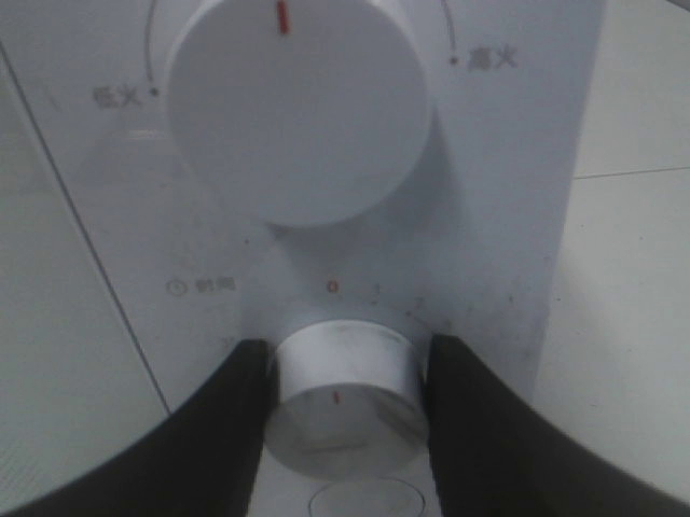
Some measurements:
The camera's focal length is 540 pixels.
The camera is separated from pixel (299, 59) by 7.4 centimetres.
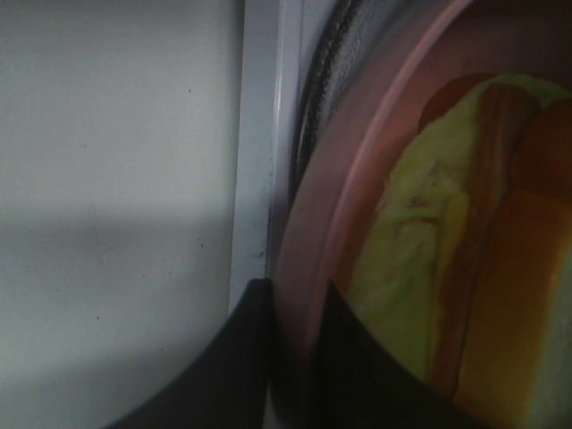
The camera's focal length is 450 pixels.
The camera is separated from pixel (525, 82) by 16.8 centimetres.
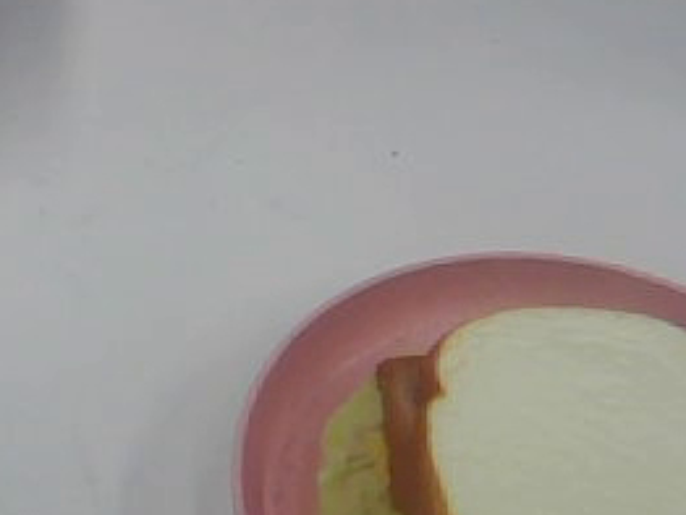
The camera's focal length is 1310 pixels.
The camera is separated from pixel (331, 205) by 54.2 centimetres.
